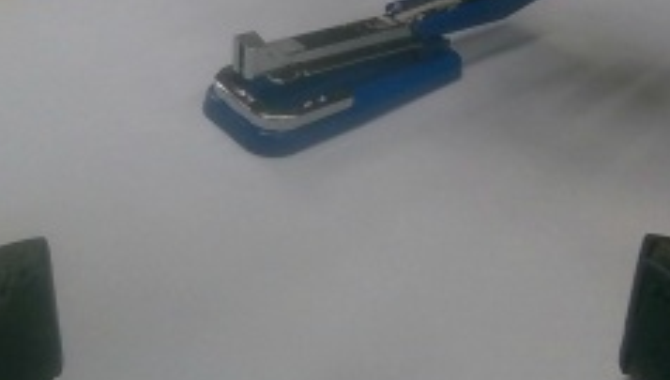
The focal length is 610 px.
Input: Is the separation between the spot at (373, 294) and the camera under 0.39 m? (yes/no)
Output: yes
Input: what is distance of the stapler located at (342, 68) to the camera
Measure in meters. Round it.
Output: 0.28 m
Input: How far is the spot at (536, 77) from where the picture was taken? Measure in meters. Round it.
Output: 0.34 m
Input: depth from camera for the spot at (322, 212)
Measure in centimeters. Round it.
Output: 23 cm
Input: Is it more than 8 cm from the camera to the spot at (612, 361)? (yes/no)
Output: yes
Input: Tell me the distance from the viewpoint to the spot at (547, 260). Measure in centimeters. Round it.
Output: 23 cm
